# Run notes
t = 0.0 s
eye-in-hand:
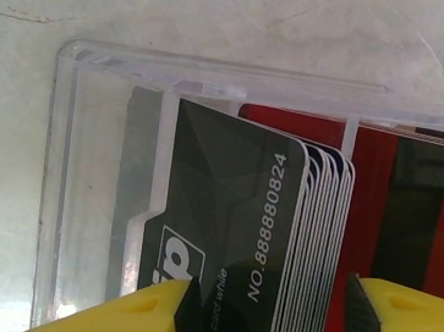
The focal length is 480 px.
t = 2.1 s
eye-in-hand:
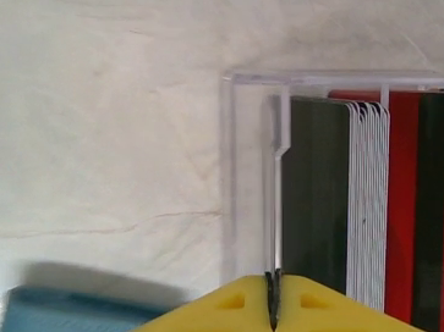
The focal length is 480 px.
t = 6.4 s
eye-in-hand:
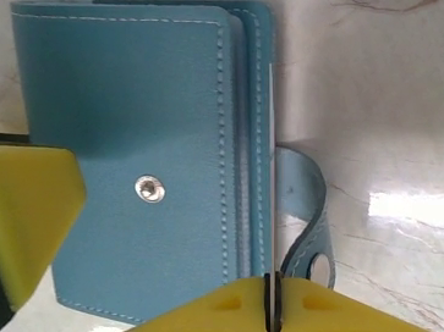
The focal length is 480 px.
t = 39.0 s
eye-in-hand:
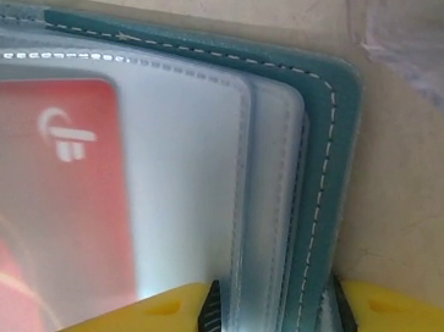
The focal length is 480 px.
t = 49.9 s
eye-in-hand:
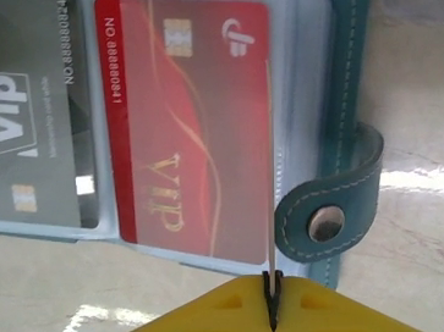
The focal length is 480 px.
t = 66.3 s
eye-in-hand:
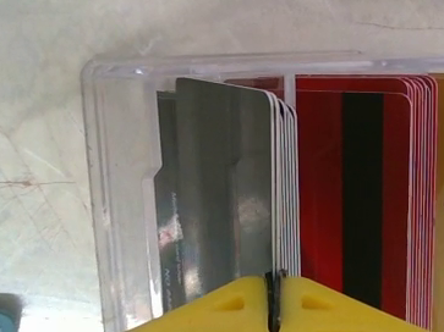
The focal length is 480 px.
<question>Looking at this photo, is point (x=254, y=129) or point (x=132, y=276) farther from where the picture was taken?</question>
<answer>point (x=132, y=276)</answer>
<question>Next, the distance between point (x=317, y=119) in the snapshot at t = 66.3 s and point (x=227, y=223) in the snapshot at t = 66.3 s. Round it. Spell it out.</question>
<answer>three centimetres</answer>
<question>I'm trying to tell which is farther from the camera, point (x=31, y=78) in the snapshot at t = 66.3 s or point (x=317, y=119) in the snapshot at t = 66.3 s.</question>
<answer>point (x=31, y=78) in the snapshot at t = 66.3 s</answer>
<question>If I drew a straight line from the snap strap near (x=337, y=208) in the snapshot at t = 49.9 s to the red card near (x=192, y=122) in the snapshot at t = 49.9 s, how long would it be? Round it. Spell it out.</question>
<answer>six centimetres</answer>
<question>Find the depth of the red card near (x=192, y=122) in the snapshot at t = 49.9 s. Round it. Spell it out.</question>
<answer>fifteen centimetres</answer>
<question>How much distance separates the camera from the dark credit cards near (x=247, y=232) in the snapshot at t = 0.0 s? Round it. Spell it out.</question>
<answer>eight centimetres</answer>
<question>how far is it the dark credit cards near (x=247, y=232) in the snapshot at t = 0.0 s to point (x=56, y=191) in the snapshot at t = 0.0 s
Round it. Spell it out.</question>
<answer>six centimetres</answer>
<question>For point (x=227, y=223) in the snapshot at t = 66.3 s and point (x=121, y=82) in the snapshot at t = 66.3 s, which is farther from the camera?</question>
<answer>point (x=121, y=82) in the snapshot at t = 66.3 s</answer>
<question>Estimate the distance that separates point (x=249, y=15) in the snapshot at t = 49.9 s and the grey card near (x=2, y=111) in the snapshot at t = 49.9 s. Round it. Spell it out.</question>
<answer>nine centimetres</answer>
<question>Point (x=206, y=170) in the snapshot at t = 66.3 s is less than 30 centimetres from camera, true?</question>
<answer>yes</answer>
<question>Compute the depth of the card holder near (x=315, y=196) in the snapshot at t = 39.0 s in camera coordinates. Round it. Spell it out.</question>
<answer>eight centimetres</answer>
